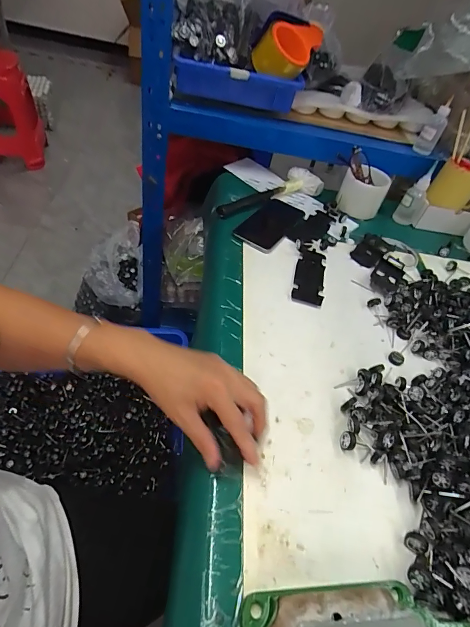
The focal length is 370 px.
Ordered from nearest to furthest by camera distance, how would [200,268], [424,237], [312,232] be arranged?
[312,232]
[424,237]
[200,268]

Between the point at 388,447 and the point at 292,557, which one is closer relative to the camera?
the point at 292,557

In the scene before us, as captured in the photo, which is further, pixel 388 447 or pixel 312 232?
pixel 312 232

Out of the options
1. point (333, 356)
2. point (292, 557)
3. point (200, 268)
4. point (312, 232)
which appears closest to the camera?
point (292, 557)

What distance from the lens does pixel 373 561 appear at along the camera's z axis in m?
0.334

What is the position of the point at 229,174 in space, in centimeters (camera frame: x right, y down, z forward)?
(-1.2, -29.5, 77.9)

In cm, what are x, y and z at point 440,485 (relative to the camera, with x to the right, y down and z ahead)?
(20.7, 17.2, 36.9)

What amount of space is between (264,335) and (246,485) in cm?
19.8

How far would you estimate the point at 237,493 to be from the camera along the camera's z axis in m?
0.352

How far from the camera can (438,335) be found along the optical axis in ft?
1.736

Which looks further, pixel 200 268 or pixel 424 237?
pixel 200 268

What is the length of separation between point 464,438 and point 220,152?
0.762 m

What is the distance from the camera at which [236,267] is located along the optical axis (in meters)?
0.584

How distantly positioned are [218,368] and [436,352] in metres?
0.343

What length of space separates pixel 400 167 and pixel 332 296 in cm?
42.1

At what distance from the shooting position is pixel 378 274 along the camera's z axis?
0.617 meters

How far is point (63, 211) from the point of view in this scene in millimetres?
1852

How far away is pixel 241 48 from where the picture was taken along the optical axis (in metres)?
0.699

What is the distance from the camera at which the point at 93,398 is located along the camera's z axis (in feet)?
3.373

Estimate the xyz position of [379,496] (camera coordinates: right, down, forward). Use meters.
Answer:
(0.149, 0.188, 0.377)

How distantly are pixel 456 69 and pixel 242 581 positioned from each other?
874 millimetres

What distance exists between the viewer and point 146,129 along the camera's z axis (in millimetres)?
736

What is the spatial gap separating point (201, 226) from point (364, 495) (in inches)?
27.23
